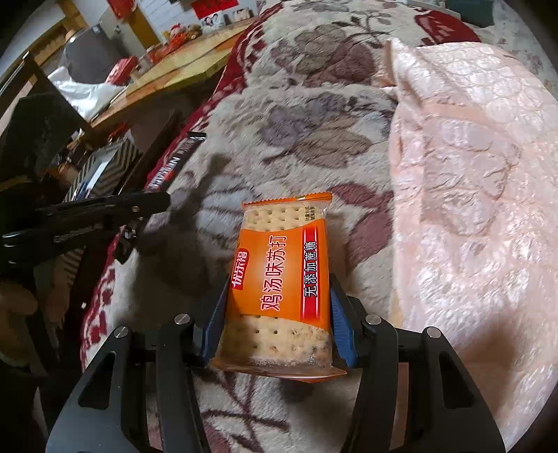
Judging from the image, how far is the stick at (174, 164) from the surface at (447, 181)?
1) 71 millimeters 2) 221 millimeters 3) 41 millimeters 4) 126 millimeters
2
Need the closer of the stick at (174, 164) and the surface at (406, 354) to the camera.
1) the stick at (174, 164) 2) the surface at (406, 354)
2
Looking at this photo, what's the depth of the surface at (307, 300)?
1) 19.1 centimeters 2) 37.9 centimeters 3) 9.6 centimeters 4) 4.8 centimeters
3
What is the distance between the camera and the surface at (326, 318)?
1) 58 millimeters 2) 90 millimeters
2
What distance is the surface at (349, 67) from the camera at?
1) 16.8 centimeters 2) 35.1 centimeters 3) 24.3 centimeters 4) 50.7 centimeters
3
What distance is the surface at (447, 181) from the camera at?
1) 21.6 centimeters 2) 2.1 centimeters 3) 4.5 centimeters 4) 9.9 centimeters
4
